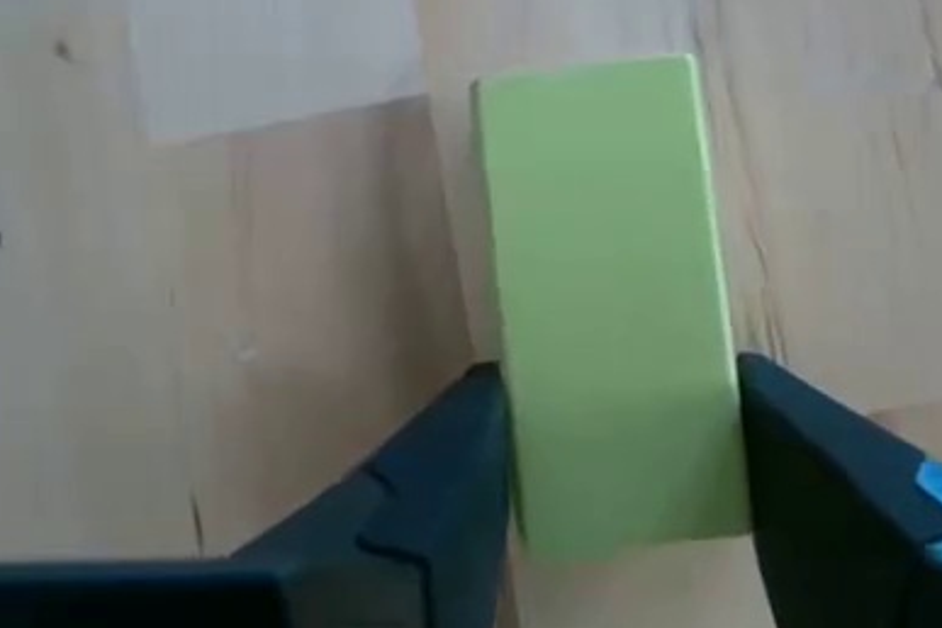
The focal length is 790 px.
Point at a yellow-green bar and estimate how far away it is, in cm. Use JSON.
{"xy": [619, 359], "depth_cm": 8.1}
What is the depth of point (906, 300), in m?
0.090
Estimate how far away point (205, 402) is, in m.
0.093
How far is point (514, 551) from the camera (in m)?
0.094
